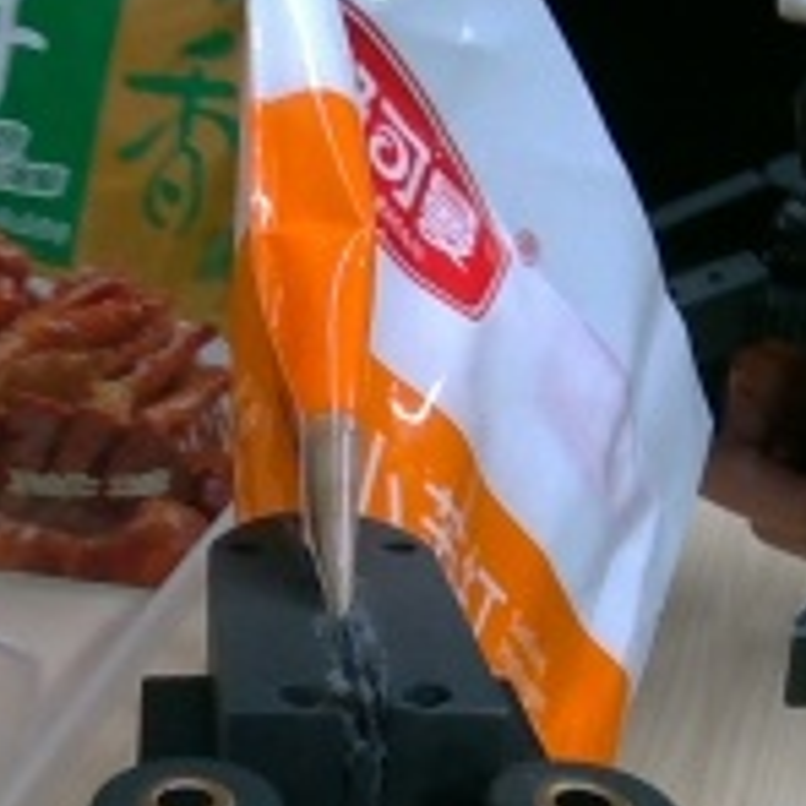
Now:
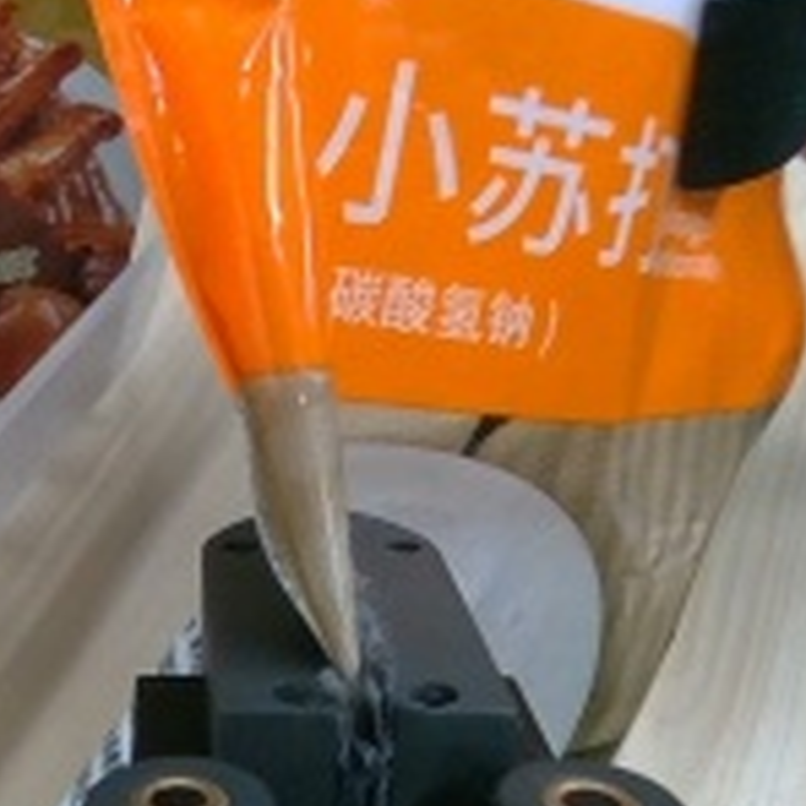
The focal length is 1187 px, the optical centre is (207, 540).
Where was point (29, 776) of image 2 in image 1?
out of view
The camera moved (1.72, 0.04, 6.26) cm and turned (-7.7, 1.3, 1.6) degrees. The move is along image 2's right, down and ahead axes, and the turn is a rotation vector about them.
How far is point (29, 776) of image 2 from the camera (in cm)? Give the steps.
In image 1: out of view, so can't triangulate
Estimated depth ≈ 21.9 cm
